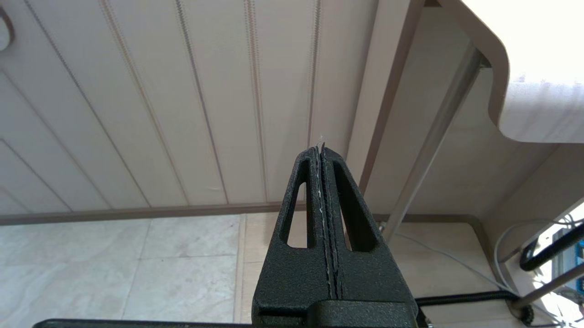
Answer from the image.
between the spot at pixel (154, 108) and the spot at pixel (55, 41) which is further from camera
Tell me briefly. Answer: The spot at pixel (154, 108), I'd say.
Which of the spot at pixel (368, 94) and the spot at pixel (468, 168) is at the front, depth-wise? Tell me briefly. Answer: Looks like the spot at pixel (368, 94).
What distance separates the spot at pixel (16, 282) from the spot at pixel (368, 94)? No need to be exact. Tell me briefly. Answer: About 1120mm apart.
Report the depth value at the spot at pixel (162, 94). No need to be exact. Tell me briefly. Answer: Maybe 681mm.
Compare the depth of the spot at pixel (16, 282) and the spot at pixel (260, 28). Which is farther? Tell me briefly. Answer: Looks like the spot at pixel (16, 282).
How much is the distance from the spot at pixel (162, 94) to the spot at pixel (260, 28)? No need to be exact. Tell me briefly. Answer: Around 280mm, point to point.
